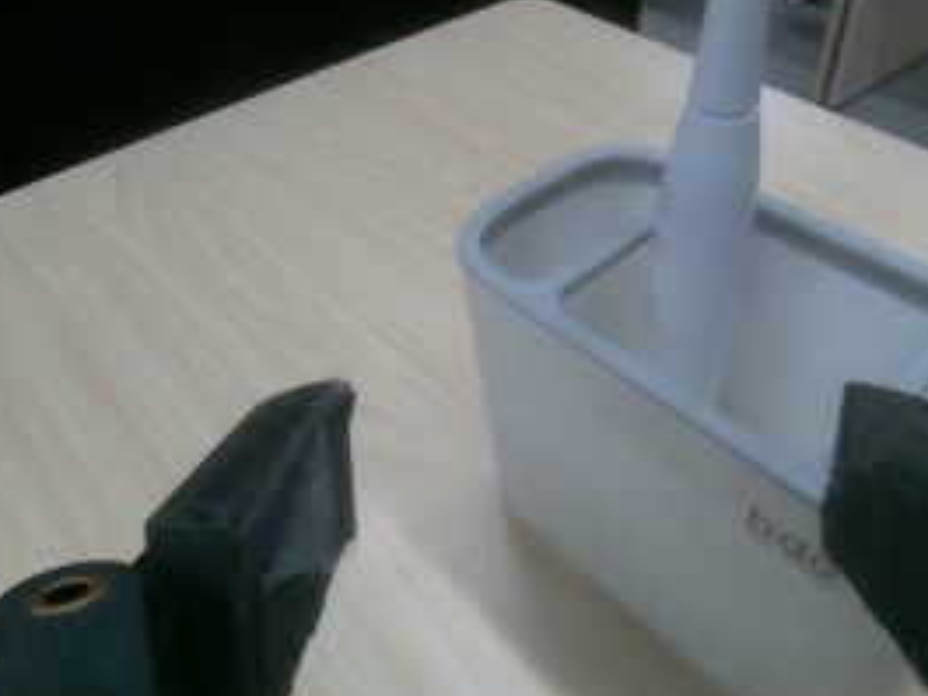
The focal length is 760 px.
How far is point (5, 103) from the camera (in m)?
0.478
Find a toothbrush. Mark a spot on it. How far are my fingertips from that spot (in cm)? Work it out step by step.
Where the fingertips would meet: at (580, 421), depth ≈ 11.2 cm
Toothbrush: at (709, 183), depth ≈ 17.2 cm
Ahead = object depth - fingertip depth = 17.2 - 11.2 = 6.0 cm
Right of the fingertips ≈ 3.4 cm
Down from the fingertips ≈ -5.0 cm
Distance = √(ahead² + right² + down²) = √(6.0² + 3.4² + (-5.0)²) = 8.5 cm
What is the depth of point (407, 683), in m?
0.235
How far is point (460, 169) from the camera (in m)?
0.427
